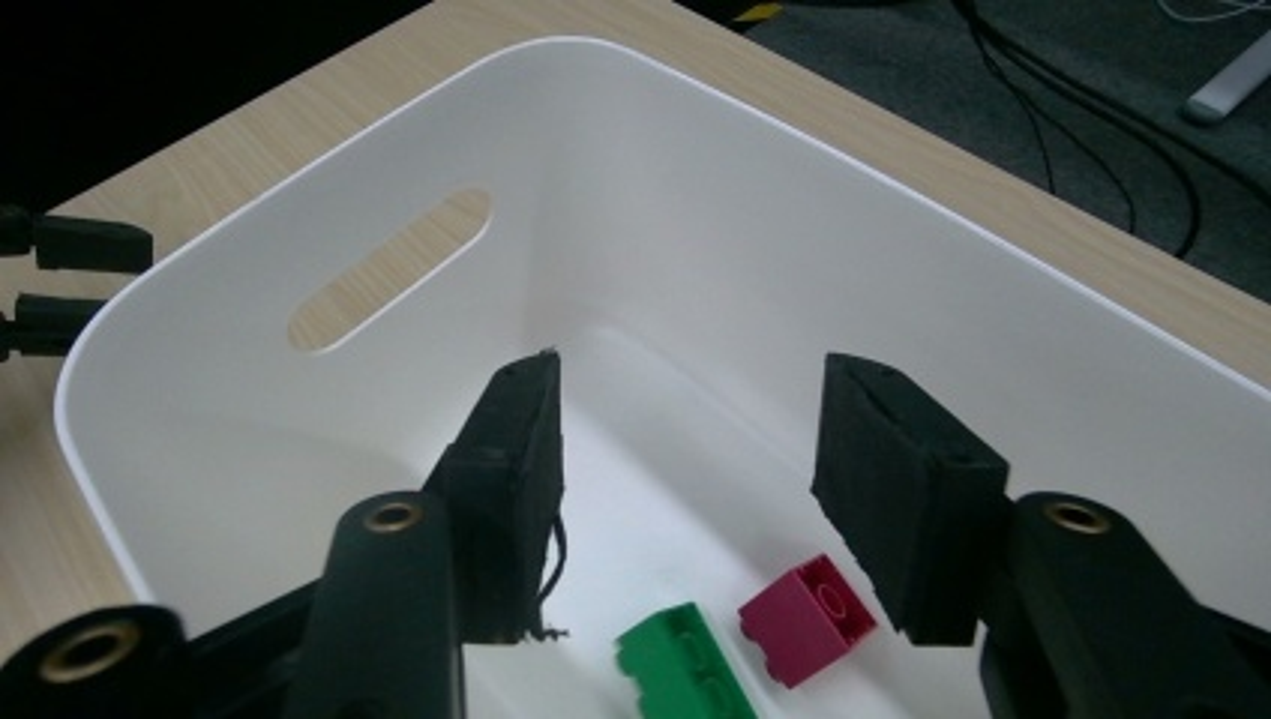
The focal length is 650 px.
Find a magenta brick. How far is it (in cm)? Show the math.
Pixel: (807, 615)
Edges: (764, 651), (849, 589)
Span in pixels = √((849 − 764)² + (651 − 589)²) = 105 px
Real span ≈ 3.8 cm
Depth = focal length × real span / span in pixels = 650 × 3.8 / 105 = 23.5 cm
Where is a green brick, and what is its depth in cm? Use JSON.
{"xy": [681, 663], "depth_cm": 22.2}
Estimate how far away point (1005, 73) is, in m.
1.35
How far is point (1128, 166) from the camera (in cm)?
121.0
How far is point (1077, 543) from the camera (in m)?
0.06
